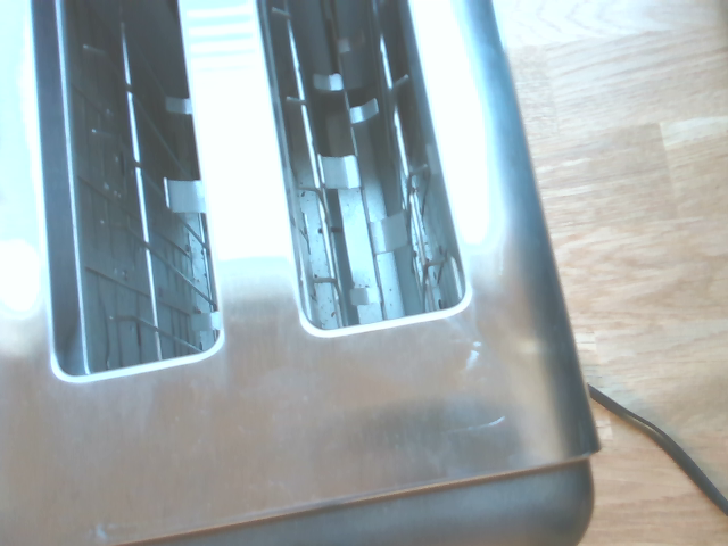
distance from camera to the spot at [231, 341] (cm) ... 15
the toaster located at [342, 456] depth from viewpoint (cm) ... 15
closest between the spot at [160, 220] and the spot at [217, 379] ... spot at [217, 379]
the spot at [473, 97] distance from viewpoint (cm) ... 17
